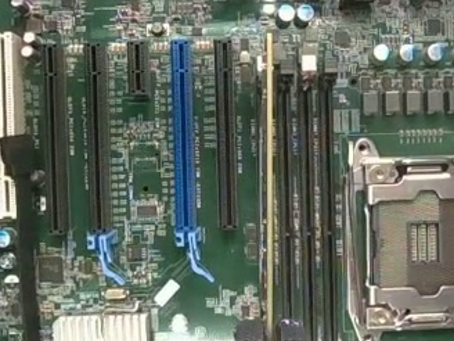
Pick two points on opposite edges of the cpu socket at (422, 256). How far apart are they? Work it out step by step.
Real size: about 8.4 cm
Endpoints: (419, 158), (425, 328)
Size in the image = sqrt((425 - 419)^2 + (328 - 158)^2) = 170 px
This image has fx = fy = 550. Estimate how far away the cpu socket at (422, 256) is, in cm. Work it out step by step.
Depth = focal length * real size / size in the image = 550 * 8.4 / 170 = 27.2 cm
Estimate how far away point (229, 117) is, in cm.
26.6
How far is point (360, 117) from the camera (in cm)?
27.1
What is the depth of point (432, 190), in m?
0.268
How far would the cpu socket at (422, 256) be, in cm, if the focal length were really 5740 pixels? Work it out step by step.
Depth = focal length * real size / size in the image = 5740 * 8.4 / 170 = 283.6 cm
